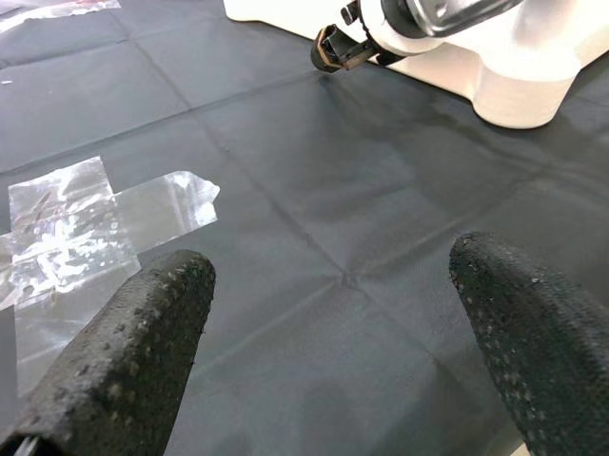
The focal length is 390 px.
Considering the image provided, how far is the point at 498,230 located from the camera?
0.200 m

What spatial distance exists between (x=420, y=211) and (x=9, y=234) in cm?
22.8

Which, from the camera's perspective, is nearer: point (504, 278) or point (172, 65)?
point (504, 278)

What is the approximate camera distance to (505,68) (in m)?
0.250

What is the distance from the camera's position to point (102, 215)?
22.0 cm

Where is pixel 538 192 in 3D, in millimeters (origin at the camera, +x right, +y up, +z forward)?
(130, 18, 218)

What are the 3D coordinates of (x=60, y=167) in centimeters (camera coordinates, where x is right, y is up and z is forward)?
(-16.5, 3.7, 25.3)

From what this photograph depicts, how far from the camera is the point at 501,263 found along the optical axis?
0.259ft

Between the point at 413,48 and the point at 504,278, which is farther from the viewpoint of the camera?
the point at 413,48

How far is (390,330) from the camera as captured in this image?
0.161 m

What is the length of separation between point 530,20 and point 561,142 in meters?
0.079

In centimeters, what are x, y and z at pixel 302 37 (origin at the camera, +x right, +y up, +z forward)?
(-0.7, 19.0, 38.9)

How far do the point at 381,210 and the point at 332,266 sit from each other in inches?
1.88

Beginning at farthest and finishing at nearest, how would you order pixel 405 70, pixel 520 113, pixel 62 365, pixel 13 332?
pixel 405 70 → pixel 520 113 → pixel 13 332 → pixel 62 365

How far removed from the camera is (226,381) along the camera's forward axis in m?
0.149

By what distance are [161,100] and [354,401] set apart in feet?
0.896

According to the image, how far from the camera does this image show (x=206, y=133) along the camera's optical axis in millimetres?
274

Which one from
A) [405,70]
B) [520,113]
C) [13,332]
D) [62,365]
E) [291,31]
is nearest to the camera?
[62,365]

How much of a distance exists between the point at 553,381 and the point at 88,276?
0.194 meters

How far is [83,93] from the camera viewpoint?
32.5cm

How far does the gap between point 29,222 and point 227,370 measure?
15.5cm

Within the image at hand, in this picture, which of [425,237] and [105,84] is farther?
[105,84]

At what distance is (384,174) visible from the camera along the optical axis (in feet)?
0.768
